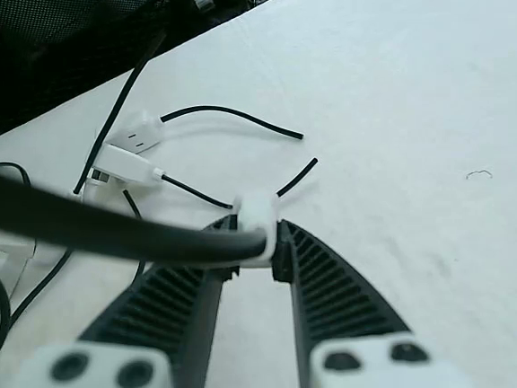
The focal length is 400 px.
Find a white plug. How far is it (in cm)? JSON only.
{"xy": [139, 132], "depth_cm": 33.3}
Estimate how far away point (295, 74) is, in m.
0.35
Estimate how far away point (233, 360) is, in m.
0.23
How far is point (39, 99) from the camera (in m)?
0.61
